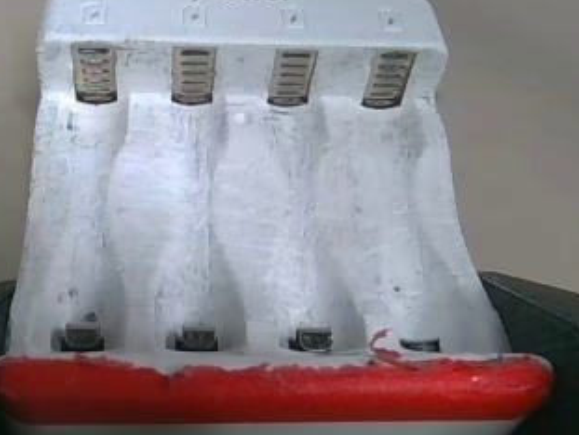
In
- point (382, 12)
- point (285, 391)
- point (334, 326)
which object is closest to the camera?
point (285, 391)

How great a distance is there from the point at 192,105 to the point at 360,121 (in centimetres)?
2.6

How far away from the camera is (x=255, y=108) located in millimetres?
115

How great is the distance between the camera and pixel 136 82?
0.366 ft

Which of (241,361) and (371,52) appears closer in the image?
(241,361)

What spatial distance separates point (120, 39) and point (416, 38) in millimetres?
44

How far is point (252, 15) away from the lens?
0.114 metres

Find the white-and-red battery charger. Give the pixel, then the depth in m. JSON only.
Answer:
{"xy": [250, 290], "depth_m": 0.095}

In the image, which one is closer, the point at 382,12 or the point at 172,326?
the point at 172,326

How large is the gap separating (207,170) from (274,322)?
0.092 feet

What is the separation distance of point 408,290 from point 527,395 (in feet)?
0.078

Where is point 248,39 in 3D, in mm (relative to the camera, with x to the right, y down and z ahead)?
(-6, -26, 109)

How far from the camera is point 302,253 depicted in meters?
0.101

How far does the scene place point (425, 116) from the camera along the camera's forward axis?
0.119 m

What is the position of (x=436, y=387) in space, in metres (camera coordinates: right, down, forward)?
(0.015, 0.017, 0.076)

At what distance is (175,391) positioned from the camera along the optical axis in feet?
0.234

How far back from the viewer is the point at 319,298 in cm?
9.6

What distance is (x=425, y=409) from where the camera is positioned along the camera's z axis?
0.077 m
